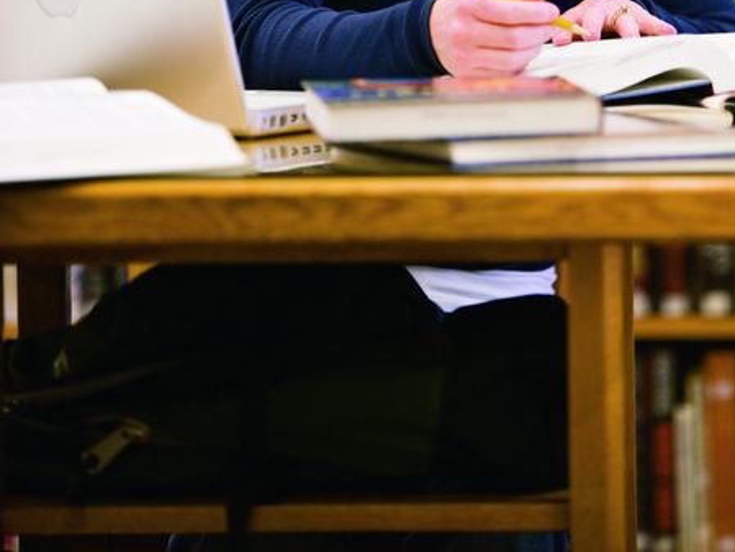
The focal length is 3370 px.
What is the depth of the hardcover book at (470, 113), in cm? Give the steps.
Edge pixels: (305, 114), (602, 109)
Actual size ≈ 20.1 cm
Apparent size = √((602 − 305)² + (114 − 109)²) = 297 px
Distance from the camera = focal length × actual size / apparent size = 3370 × 20.1 / 297 = 228.1 cm
